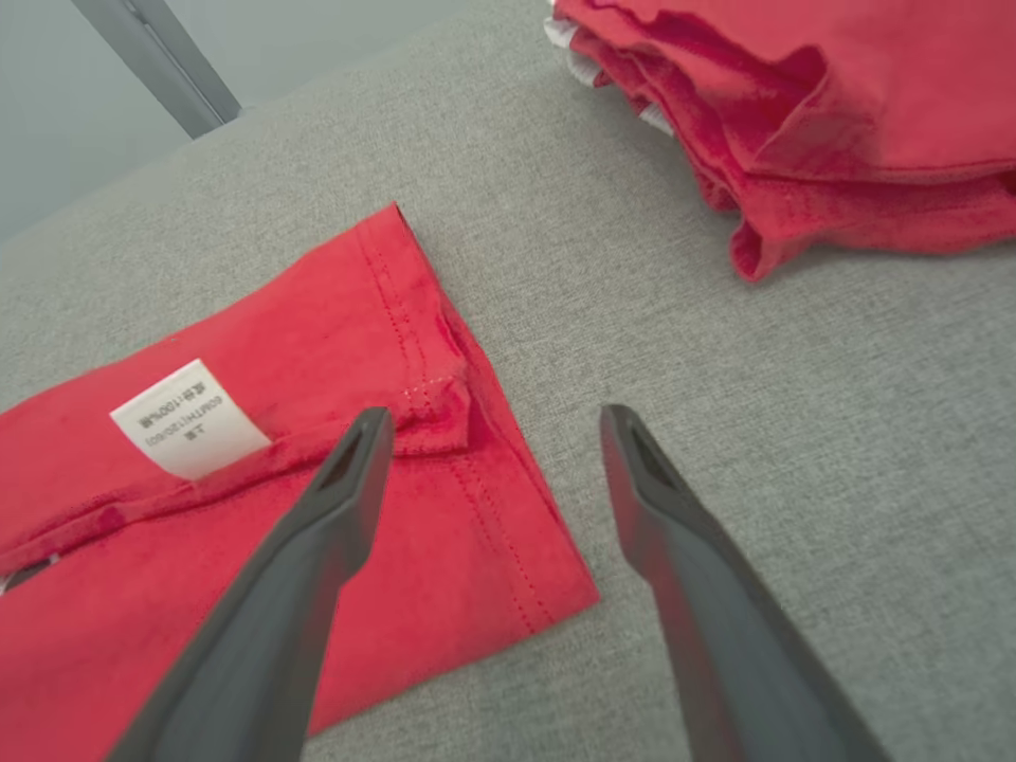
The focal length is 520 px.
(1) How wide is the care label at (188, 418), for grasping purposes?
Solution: The care label at (188, 418): about 27 mm.
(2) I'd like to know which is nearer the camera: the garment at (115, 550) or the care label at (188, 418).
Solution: The care label is nearer.
